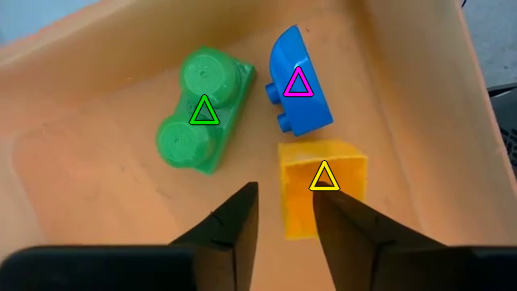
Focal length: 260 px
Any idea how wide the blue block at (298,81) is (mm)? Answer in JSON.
{"value_mm": 24}
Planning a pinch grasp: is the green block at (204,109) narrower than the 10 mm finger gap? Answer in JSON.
{"value": false}
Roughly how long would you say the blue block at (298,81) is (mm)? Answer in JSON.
{"value_mm": 45}
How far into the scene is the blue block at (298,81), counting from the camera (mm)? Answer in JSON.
{"value_mm": 121}
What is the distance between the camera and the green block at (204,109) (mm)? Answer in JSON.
{"value_mm": 135}
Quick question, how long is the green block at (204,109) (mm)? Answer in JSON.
{"value_mm": 59}
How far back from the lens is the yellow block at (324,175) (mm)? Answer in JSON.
{"value_mm": 113}
